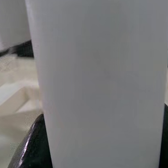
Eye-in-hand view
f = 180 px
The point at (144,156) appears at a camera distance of 2 inches.
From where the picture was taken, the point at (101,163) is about 2 inches away.
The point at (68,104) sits 2 inches from the camera.
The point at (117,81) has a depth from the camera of 2 inches.
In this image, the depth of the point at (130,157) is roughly 2 inches.
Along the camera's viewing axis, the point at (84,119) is 2 inches out.
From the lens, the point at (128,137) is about 2 inches away.
